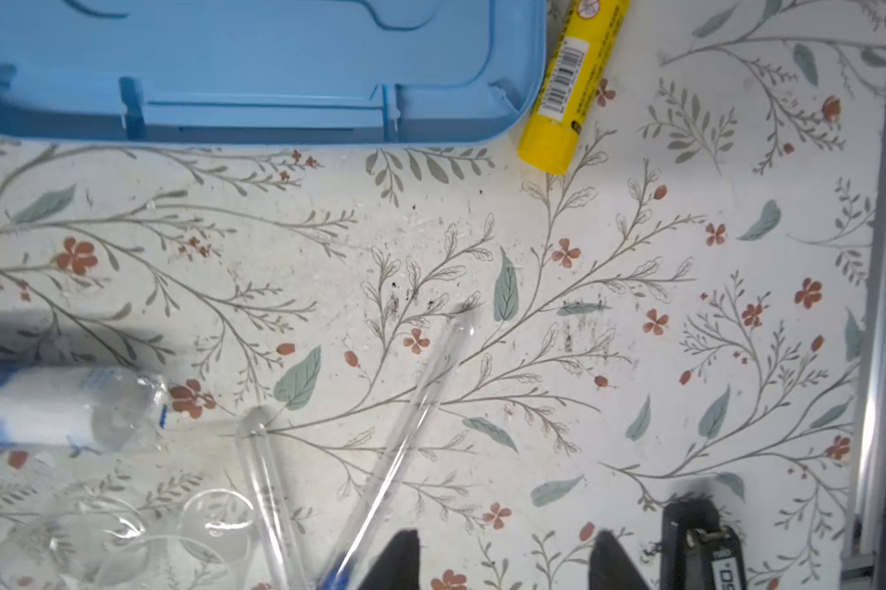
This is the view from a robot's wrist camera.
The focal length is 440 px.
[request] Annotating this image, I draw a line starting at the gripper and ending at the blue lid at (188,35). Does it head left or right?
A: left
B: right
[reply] A
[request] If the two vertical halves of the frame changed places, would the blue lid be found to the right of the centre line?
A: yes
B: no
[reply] A
